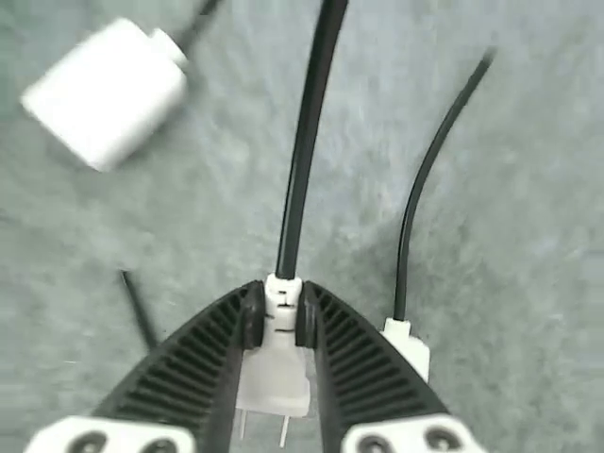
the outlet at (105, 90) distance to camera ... 0.171 m
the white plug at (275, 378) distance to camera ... 0.126 m
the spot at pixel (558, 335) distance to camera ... 0.236 m
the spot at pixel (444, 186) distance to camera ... 0.218 m
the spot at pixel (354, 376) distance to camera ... 0.093 m
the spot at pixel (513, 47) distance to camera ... 0.219 m
